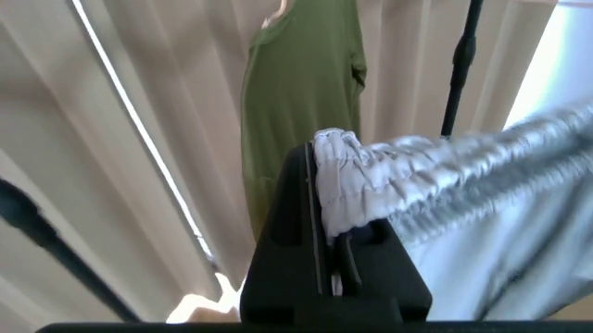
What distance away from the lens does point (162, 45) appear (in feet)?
1.847

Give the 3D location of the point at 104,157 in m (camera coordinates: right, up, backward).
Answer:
(-0.411, 0.015, -0.649)

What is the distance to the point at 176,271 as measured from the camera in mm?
934

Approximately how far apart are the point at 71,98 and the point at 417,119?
95.1cm

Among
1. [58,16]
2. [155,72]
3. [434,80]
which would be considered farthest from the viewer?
[434,80]

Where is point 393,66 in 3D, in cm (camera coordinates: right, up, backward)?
(28.0, 27.9, -85.3)

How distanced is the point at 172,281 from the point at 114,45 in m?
0.738

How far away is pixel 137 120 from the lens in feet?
1.967

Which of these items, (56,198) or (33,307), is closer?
(56,198)

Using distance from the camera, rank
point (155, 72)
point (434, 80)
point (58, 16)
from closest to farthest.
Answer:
point (58, 16), point (155, 72), point (434, 80)

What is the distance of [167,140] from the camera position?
0.645m

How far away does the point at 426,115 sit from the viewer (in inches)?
40.42

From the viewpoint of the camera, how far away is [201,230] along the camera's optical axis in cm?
82.9

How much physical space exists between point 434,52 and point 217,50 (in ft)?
2.098

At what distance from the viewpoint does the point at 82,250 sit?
2.260 ft

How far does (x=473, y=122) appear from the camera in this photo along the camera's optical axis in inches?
47.12

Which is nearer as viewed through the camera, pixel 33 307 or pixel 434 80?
pixel 33 307

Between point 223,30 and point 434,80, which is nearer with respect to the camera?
point 223,30

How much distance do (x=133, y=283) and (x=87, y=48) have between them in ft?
2.079

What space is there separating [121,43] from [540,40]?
1.345 m

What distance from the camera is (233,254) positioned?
0.961 m

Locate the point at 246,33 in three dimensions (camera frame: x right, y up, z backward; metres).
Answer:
(-0.101, 0.274, -0.629)

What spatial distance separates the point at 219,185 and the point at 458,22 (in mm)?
820
